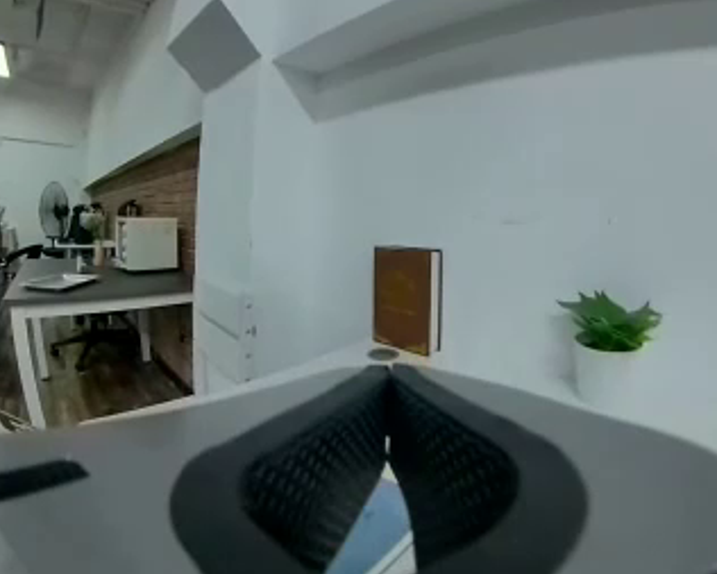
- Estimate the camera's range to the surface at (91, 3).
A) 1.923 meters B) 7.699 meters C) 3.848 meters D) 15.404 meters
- A
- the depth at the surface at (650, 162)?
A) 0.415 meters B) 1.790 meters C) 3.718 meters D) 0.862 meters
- A
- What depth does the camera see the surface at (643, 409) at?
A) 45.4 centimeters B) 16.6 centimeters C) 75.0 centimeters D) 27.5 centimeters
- A
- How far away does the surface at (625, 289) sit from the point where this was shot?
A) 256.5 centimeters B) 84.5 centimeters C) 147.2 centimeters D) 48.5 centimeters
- D
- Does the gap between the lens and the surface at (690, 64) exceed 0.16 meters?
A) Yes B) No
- A
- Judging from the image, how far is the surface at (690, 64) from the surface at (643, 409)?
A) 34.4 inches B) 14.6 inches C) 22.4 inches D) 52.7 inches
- C
